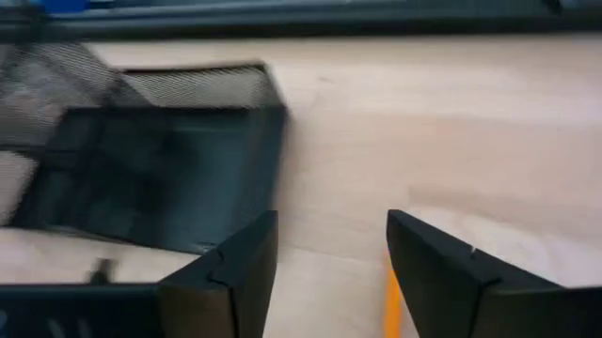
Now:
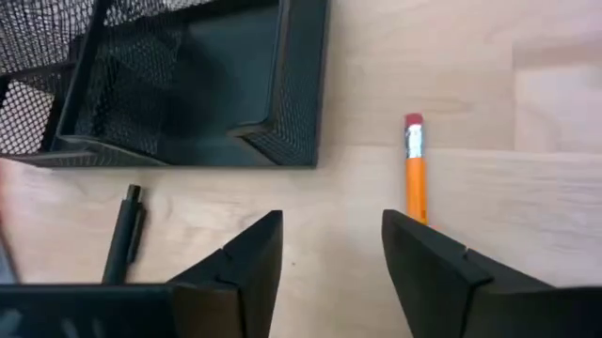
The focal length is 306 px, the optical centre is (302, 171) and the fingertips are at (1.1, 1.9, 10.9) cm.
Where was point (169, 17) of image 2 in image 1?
[156, 114]
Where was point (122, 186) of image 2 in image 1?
[87, 255]
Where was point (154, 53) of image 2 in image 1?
[138, 142]
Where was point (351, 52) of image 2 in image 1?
[300, 170]
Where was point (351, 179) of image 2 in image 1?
[291, 275]
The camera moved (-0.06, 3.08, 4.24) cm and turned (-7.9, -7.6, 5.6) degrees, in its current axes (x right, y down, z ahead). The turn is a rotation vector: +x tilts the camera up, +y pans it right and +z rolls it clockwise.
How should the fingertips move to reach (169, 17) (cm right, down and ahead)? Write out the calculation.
In image 1: (156, 114)
Lens distortion: small
Corrected for the turn = (156, 114) rotated by (7.9, 7.6, -5.6) degrees = (193, 86)
Shift in y = 86 - 17 = 69 px
Pixels from centre = 86 - 171 = -85 px
Depth = (focal length × move down - pixels from centre × move ahead) / shift = (306 × 3.08 - (-85) × 4.24) / 69 = (942.48 - (-360.4)) / 69 = 1302.88 / 69 = 18.9 cm
Right of the camera ≈ -8.3 cm
Down from the camera ≈ -9.7 cm
From the fingertips = (right, down, depth) - fingertips = (-8.3, -9.7, 18.9) - (1.1, 1.9, 10.9) = (-9.4, -11.6, 8.0) cm
Between the fingers? no
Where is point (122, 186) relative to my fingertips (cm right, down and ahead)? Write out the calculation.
In image 1: (87, 255)
Lens distortion: small
Corrected for the turn = (87, 255) rotated by (7.9, 7.6, -5.6) degrees = (154, 223)
Shift in y = 223 - 186 = 37 px
Pixels from centre = 223 - 171 = 52 px
Depth = (focal length × move down - pixels from centre × move ahead) / shift = (306 × 3.08 - 52 × 4.24) / 37 = (942.48 - 220.48) / 37 = 722 / 37 = 19.5 cm
Right of the camera = (x - centre x) × depth / focal length = (122 - 302) × 19.5 / 306 = -11.5 cm
Down from the camera = (y - centre y) × depth / focal length = (186 - 171) × 19.5 / 306 = 1.0 cm
From the fingertips = (right, down, depth) - fingertips = (-11.5, 1.0, 19.5) - (1.1, 1.9, 10.9) = (-12.6, -0.9, 8.6) cm
Between the fingers? no
